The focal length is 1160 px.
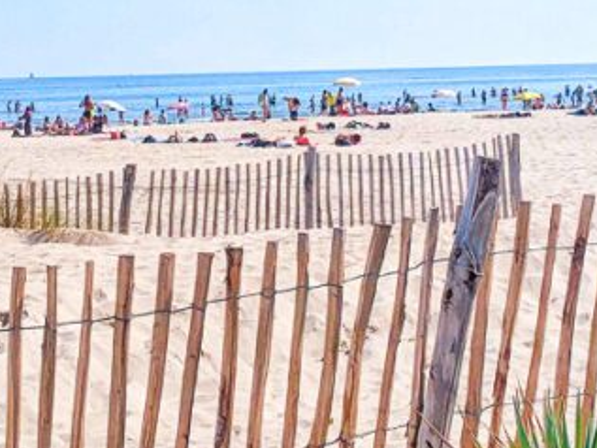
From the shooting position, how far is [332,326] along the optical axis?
350cm

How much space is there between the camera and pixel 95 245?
10.5m

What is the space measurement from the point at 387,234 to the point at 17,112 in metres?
58.2

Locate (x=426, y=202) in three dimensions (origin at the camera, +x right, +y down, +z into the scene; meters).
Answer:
(1.51, -0.28, 14.29)

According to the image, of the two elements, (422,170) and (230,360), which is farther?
(422,170)

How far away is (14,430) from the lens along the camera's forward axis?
132 inches

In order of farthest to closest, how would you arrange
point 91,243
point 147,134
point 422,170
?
point 147,134, point 422,170, point 91,243

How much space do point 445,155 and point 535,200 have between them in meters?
1.20

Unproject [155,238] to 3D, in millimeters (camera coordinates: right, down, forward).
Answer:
(-1406, 135, 11303)

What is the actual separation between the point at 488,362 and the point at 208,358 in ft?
5.66

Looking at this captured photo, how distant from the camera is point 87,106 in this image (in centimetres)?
3690

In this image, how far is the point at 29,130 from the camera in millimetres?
37491

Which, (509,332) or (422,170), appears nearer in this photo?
(509,332)

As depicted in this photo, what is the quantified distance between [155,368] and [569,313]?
5.10 ft

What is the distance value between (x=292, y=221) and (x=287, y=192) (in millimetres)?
350

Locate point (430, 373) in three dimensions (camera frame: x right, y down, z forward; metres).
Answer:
(0.41, 0.47, 3.87)

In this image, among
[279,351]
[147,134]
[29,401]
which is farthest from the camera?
[147,134]

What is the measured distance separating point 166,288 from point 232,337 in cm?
31

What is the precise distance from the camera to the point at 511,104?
230 ft

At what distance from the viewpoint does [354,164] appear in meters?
13.8

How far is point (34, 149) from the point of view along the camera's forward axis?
1142 inches

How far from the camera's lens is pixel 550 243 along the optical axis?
4175mm

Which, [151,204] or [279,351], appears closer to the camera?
[279,351]
